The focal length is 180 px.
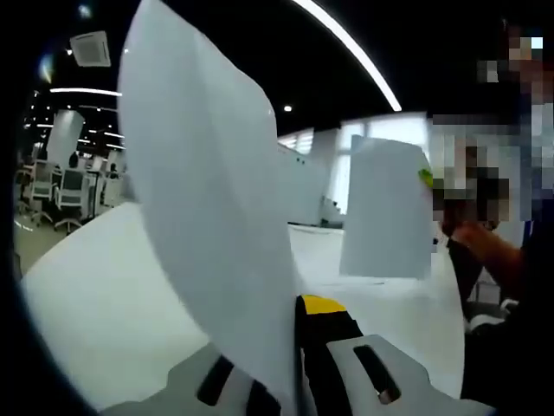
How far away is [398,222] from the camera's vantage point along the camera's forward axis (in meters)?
0.248

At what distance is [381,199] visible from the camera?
0.259 meters

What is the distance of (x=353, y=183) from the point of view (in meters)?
0.272

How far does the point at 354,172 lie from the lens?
27.0 cm

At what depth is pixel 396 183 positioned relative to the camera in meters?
0.255

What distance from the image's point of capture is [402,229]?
24.5 centimetres

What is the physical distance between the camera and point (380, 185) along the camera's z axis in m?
0.260
